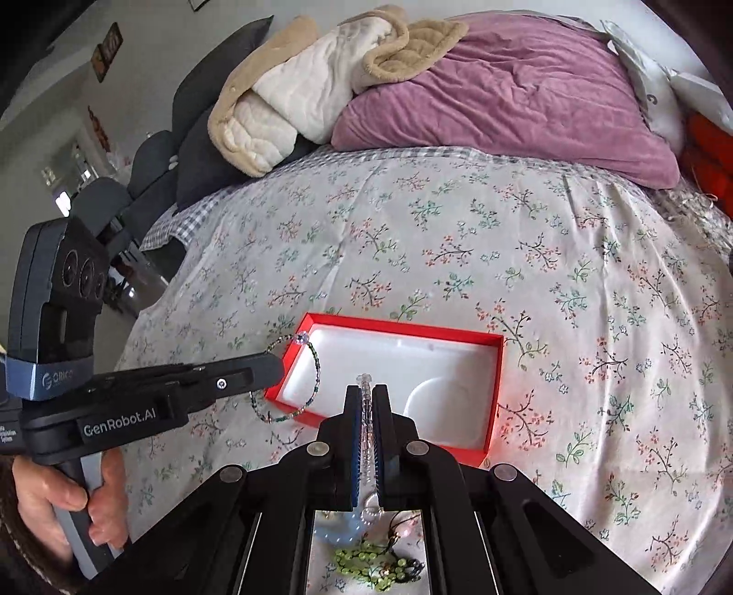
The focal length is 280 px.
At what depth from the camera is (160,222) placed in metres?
0.862

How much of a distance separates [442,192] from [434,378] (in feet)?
0.908

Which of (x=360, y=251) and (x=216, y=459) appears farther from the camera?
(x=360, y=251)

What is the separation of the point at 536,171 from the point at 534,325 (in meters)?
0.286

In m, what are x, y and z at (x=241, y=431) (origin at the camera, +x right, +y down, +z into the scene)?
(-0.132, 0.115, 0.261)

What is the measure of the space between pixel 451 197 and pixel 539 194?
13.0cm

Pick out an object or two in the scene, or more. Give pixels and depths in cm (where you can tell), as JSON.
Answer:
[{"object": "floral bedspread", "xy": [458, 238], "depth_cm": 32.8}, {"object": "folded cream blanket", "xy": [284, 96], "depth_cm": 50.4}, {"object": "red box", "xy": [492, 389], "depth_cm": 18.8}, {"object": "purple pillow", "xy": [504, 92]}, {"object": "white liner", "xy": [366, 353], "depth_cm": 24.4}, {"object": "clear bead bracelet", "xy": [365, 412]}]

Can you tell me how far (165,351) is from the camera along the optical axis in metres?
0.393

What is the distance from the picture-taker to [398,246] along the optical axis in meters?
0.351

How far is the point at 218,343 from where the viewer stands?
0.350 meters

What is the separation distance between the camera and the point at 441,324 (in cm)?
27.7

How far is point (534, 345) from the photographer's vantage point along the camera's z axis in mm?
234

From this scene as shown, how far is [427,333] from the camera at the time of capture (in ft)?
0.741

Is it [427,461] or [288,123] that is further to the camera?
[288,123]

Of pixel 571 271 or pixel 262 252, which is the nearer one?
pixel 571 271

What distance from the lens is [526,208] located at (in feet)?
1.007

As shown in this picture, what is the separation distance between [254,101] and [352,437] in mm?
803

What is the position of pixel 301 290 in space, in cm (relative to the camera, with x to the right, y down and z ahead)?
(-8.6, -4.2, 36.0)
